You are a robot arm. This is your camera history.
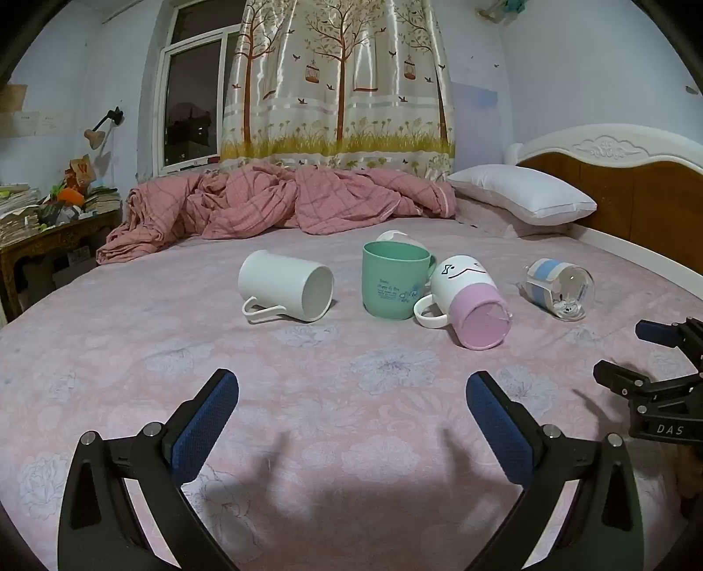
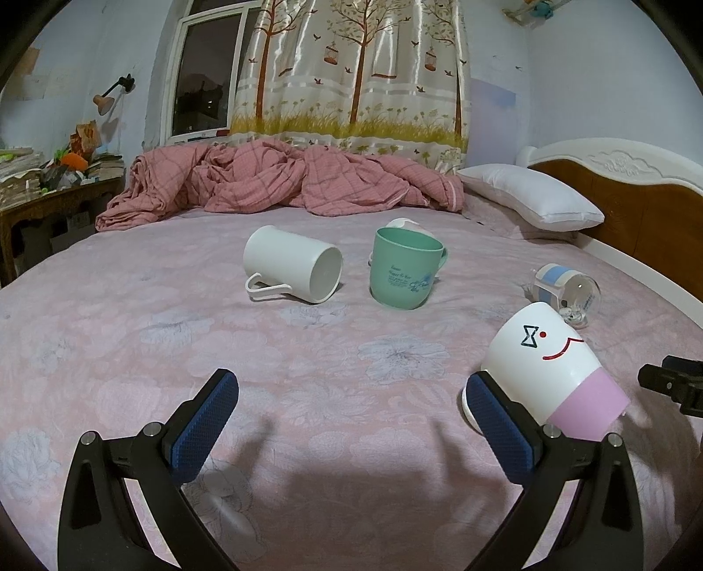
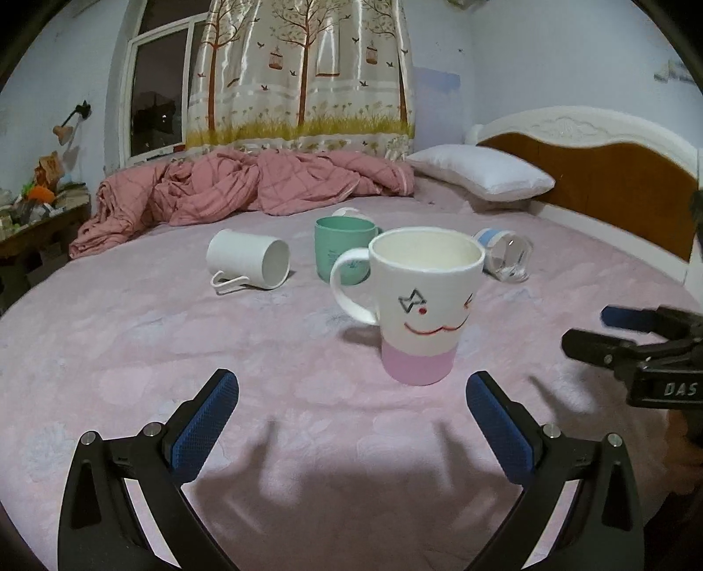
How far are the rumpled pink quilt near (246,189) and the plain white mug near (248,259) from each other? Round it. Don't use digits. Seventy-five centimetres
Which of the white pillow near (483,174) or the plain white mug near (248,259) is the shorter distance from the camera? The plain white mug
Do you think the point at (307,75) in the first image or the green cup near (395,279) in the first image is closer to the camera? The green cup near (395,279) in the first image
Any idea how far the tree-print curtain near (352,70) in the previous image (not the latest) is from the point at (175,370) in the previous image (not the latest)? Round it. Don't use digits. One hundred forty-seven centimetres
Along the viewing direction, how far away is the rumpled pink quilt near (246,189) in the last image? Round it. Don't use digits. Ninety-five centimetres
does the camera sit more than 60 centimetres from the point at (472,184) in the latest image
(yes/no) Yes
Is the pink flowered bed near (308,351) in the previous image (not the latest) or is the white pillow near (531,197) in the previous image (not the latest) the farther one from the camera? The white pillow
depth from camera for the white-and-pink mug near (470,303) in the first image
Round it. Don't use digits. Twenty-five centimetres
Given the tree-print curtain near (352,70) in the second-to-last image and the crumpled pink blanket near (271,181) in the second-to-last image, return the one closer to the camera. The crumpled pink blanket
